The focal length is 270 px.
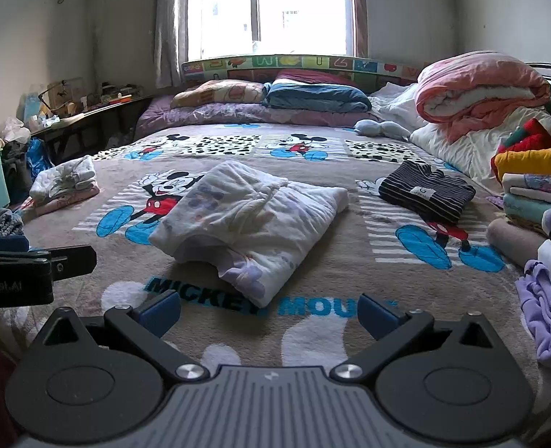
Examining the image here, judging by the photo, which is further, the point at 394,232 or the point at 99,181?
the point at 99,181

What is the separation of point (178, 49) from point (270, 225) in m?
1.823

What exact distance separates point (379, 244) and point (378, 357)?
376 mm

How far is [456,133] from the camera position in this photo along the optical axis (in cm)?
74.4

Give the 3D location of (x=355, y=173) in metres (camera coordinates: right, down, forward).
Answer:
(0.211, -0.134, 0.680)

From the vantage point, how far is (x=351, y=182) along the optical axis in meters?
0.624

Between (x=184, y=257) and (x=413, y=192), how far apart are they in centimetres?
45.3

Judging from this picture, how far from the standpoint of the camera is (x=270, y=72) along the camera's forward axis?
5.219 ft

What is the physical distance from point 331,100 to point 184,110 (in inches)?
32.94

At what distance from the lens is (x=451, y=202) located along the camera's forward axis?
0.460 meters

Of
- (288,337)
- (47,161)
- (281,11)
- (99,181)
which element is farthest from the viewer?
(281,11)

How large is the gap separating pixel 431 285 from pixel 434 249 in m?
0.093

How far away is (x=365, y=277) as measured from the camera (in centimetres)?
34.7

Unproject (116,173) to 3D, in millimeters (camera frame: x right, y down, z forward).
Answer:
(-506, -164, 746)

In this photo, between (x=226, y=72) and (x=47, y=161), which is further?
(x=226, y=72)

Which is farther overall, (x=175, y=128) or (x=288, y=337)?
(x=175, y=128)

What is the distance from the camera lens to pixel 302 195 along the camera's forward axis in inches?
17.68

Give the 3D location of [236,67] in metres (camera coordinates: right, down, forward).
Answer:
(-0.257, -1.057, 1.593)

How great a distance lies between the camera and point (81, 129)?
167.6 cm

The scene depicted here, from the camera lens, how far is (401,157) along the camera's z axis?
817 mm

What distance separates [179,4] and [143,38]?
38.5 centimetres

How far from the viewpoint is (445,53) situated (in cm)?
135.0

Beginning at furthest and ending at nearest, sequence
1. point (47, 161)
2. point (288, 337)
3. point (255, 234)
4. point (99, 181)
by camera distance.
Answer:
point (47, 161) > point (99, 181) > point (255, 234) > point (288, 337)
